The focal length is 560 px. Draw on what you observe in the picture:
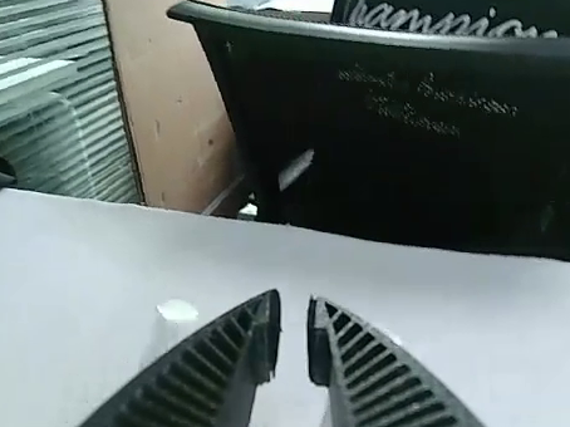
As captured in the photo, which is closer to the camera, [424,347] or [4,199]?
[424,347]

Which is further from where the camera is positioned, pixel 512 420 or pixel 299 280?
pixel 299 280

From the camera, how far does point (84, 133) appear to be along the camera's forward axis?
117.9cm

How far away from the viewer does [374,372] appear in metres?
0.103

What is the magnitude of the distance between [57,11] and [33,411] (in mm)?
893

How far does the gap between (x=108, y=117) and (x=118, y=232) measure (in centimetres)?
74.3

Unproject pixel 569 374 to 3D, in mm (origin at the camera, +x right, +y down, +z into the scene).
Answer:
(182, 103, 351)

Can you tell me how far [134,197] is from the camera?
51.64 inches

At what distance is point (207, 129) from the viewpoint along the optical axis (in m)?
1.465

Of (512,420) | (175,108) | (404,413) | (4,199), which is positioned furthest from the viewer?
(175,108)

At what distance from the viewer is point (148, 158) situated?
1288 millimetres

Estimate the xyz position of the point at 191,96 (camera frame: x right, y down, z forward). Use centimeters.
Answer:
(-22.3, -28.2, 138.1)

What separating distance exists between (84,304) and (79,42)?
81.1cm

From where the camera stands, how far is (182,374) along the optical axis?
0.341ft

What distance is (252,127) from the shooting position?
62.1 centimetres

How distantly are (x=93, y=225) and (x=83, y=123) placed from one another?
0.679 metres

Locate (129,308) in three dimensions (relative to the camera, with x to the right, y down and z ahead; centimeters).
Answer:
(-11.8, 7.3, 44.1)

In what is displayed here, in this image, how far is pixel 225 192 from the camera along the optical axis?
61.95 inches

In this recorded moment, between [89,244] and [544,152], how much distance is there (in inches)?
16.54

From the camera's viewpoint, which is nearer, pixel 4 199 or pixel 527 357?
pixel 527 357

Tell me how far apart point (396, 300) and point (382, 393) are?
1.112 feet

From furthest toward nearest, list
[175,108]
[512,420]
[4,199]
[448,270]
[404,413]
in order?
[175,108]
[4,199]
[448,270]
[512,420]
[404,413]

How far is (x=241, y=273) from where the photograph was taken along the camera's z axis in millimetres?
472
